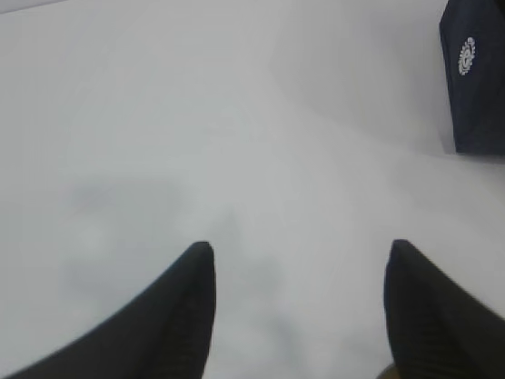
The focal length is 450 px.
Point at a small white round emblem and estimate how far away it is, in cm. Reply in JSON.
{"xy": [467, 55], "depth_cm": 43.2}
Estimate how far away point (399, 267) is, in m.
0.10
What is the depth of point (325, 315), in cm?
36.8
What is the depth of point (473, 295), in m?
0.37
